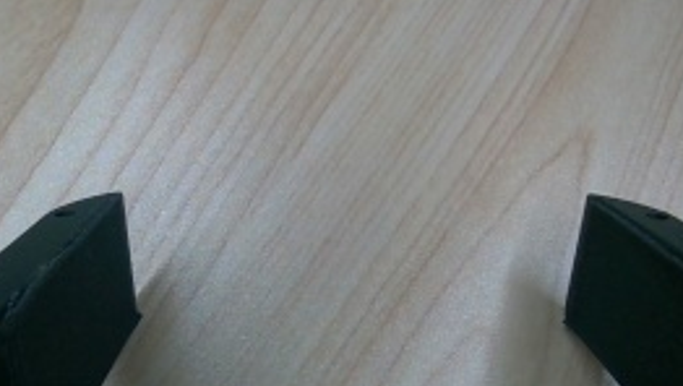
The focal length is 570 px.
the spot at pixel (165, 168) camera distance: 4 inches
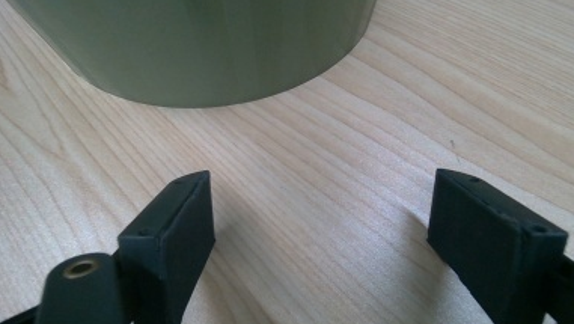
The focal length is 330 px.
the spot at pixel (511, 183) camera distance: 4 inches
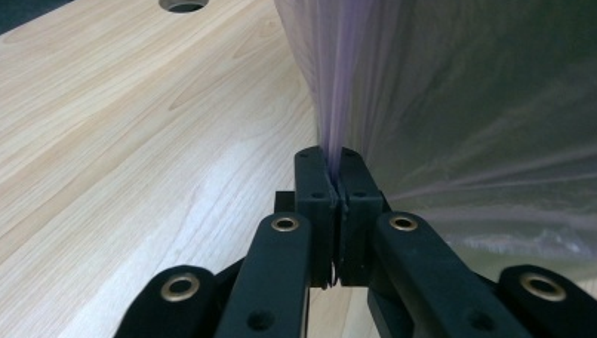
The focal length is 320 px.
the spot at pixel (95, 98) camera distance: 9 inches
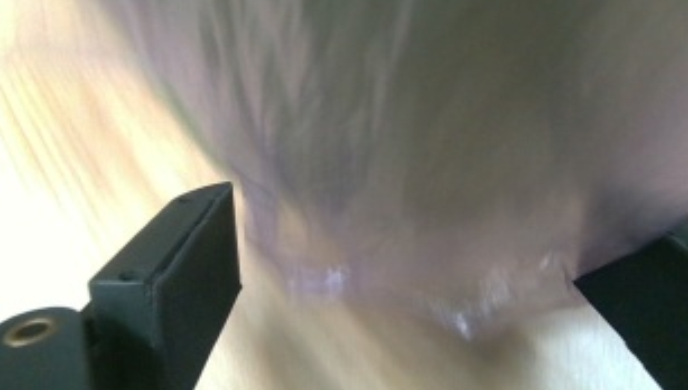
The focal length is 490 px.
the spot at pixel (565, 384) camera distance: 4 inches
